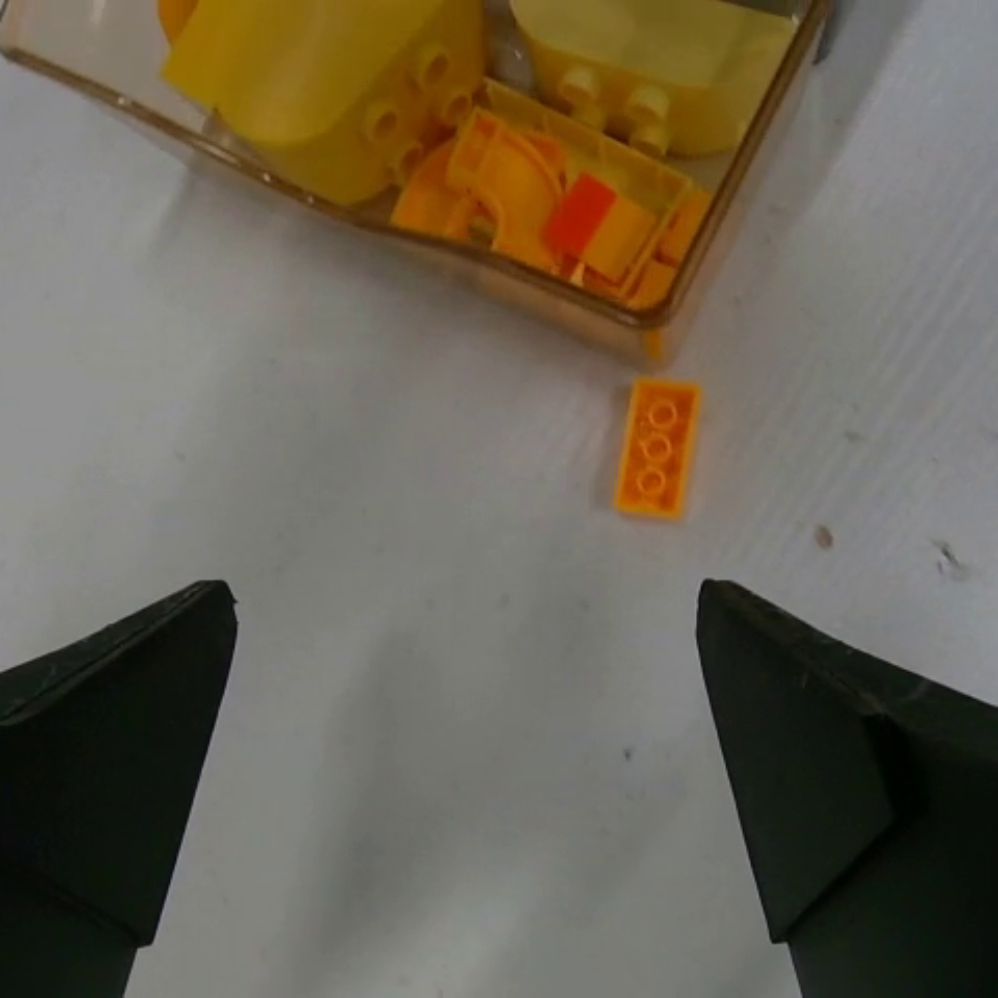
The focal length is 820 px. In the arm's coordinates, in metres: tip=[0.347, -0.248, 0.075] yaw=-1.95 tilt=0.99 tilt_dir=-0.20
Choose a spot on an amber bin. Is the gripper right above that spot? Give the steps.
Amber bin: pixel (98, 46)
Spot straight below the gripper: (530, 591)
Gap right in the image ≈ -0.093 m
Gap up in the image ≈ 0.130 m
Image right, in the arm's axes = (cos(yaw), sin(yaw)) = (cos(-1.95), sin(-1.95)) = (-0.370, -0.929)
Image up, in the arm's axes = (-sin(yaw), cos(yaw)) = (0.929, -0.370)
Move = gap right × image right + gap up × image up = -0.093 × (-0.370, -0.929) + 0.130 × (0.929, -0.370) = (0.155, 0.038) m
Goal = tip + move = (0.347, -0.248) + (0.155, 0.038) = (0.502, -0.210) m
Distance to move = √(0.155² + 0.038²) = 0.160 m
Lined up (within 0.02 m)? 0.160 ≥ 0.02, so no
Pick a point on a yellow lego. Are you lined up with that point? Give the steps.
Yellow lego: pixel (658, 441)
Spot straight below the gripper: (530, 591)
Gap right in the image ≈ 0.032 m
Gap up in the image ≈ 0.035 m
Image right, in the arm's axes = (cos(yaw), sin(yaw)) = (cos(-1.95), sin(-1.95)) = (-0.370, -0.929)
Image up, in the arm's axes = (-sin(yaw), cos(yaw)) = (0.929, -0.370)
Move = gap right × image right + gap up × image up = 0.032 × (-0.370, -0.929) + 0.035 × (0.929, -0.370) = (0.021, -0.043) m
Goal = tip + move = (0.347, -0.248) + (0.021, -0.043) = (0.368, -0.291) m
Distance to move = √(0.021² + (-0.043)²) = 0.048 m
Lined up (within 0.02 m)? 0.048 ≥ 0.02, so no
